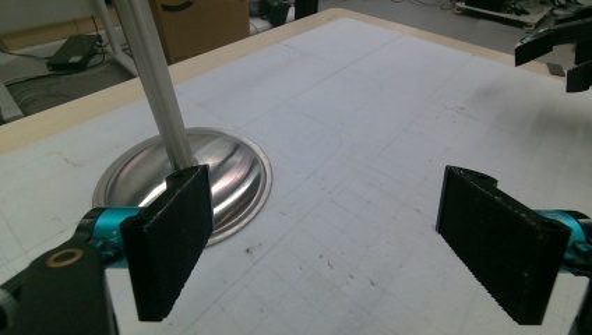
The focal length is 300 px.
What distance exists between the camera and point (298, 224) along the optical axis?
237 millimetres

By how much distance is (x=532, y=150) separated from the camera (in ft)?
1.044

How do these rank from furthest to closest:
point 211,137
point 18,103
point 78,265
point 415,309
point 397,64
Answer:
point 18,103
point 397,64
point 211,137
point 415,309
point 78,265

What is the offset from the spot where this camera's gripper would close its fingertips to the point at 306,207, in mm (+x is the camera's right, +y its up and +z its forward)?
(-1, -25, 136)

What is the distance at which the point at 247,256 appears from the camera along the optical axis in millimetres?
215

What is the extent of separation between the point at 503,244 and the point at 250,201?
196mm

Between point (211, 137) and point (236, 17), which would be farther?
point (236, 17)

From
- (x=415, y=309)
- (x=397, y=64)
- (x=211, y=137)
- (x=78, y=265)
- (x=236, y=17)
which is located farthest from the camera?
(x=236, y=17)

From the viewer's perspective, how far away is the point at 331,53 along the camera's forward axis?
0.473m

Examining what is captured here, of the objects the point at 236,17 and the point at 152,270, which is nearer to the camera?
the point at 152,270

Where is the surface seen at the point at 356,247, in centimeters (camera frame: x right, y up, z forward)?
(4.5, -5.9, 22.4)

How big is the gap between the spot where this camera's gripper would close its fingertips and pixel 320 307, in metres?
0.113

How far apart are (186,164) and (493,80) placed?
0.431 metres

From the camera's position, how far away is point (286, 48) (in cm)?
47.9

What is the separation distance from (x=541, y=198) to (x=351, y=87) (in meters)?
0.237

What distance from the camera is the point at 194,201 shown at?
89 mm

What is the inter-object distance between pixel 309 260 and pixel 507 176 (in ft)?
0.701

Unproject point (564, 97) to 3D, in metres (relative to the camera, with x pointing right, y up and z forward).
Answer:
(0.362, 0.095, 0.405)

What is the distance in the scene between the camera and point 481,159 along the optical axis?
0.303 m

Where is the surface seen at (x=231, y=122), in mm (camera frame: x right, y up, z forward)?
(-71, 49, 330)

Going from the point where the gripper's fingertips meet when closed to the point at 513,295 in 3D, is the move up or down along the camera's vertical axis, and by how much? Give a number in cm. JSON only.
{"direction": "down", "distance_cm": 2.2}

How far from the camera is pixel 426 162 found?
29.6cm

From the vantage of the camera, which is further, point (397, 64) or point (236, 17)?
point (236, 17)

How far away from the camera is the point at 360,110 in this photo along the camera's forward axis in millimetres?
358

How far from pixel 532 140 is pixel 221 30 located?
1.812 meters

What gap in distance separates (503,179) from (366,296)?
0.187m

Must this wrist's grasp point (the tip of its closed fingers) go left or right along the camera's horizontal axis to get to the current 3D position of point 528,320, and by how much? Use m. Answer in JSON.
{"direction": "right", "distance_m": 0.042}
